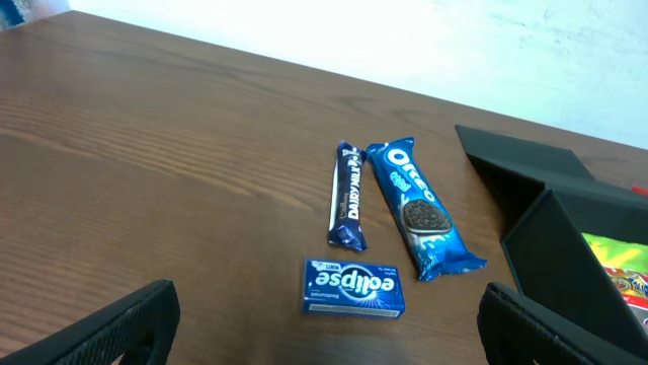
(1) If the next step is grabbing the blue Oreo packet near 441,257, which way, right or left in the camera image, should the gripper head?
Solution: right
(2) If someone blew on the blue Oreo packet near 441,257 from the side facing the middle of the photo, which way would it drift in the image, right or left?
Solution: right
